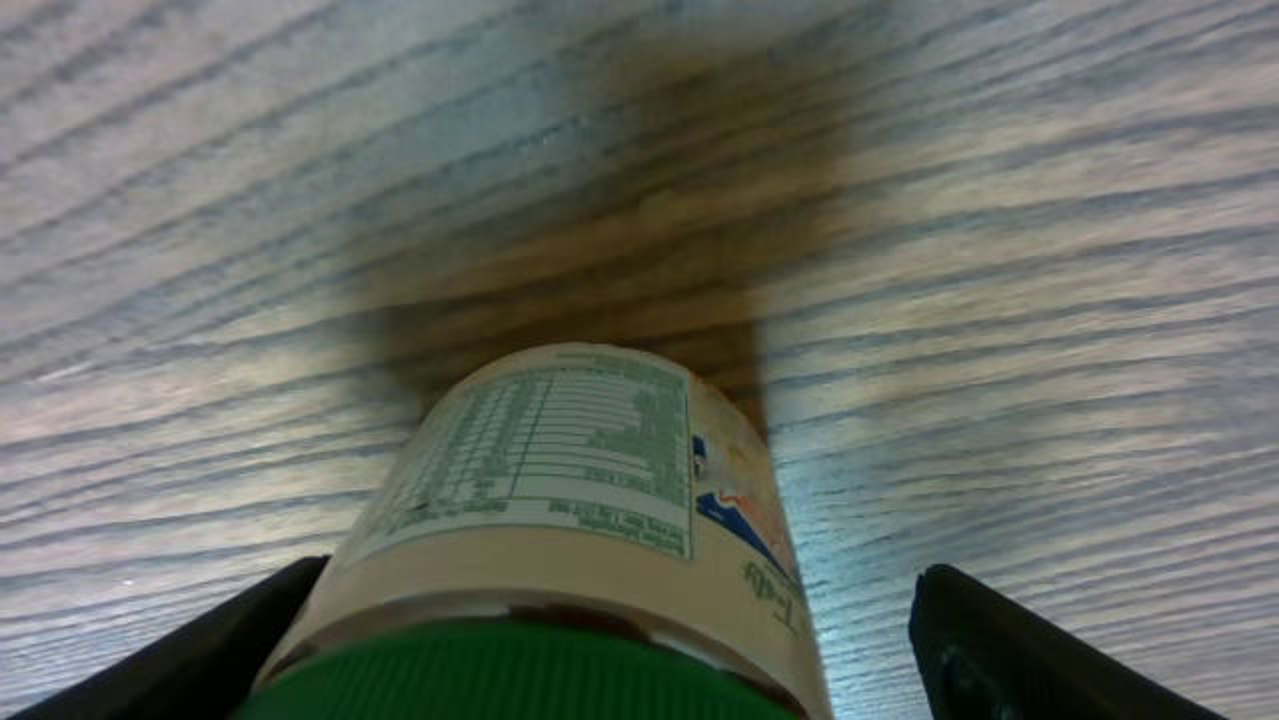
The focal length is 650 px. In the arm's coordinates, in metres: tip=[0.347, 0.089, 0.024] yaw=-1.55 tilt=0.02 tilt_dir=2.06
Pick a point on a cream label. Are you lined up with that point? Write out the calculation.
Cream label: pixel (572, 473)
Going straight down, the gripper lands at: (637, 476)
Gap right in the image ≈ -0.007 m
Gap up in the image ≈ 0.027 m
Image right, in the arm's axes = (cos(yaw), sin(yaw)) = (cos(-1.55), sin(-1.55)) = (0.021, -1.000)
Image up, in the arm's axes = (-sin(yaw), cos(yaw)) = (1.000, 0.021)
Move = gap right × image right + gap up × image up = -0.007 × (0.021, -1.000) + 0.027 × (1.000, 0.021) = (0.027, 0.008) m
New position = tip + move = (0.347, 0.089) + (0.027, 0.008) = (0.374, 0.097) m
Length of the move = √(0.027² + 0.008²) = 0.028 m
Lined up (within 0.02 m)? 0.028 ≥ 0.02, so no
